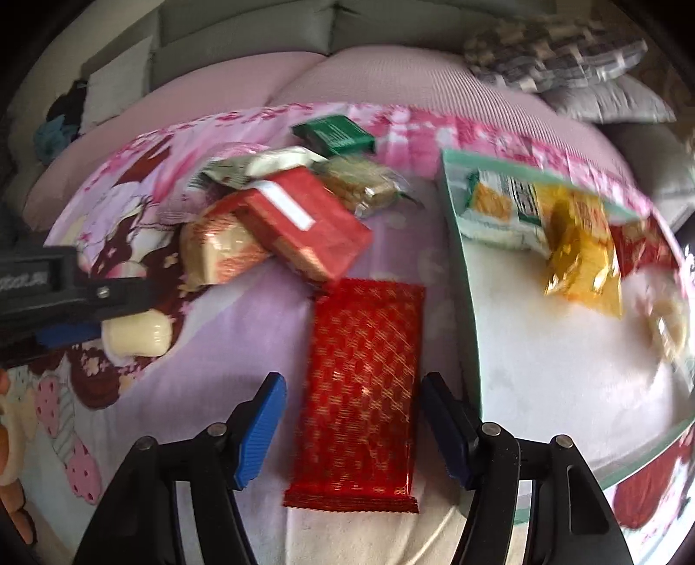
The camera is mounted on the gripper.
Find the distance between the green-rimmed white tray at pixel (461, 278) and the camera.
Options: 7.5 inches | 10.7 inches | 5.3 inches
5.3 inches
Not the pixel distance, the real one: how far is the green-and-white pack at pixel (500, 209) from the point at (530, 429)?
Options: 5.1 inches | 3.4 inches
5.1 inches
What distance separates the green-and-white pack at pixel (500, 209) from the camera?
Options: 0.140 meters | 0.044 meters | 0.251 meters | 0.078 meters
0.140 meters
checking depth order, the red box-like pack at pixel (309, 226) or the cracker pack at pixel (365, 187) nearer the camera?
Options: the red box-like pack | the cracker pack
the red box-like pack
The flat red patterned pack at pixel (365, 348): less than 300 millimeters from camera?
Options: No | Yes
Yes
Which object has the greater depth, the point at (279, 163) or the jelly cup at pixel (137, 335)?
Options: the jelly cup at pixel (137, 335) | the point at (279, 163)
the point at (279, 163)
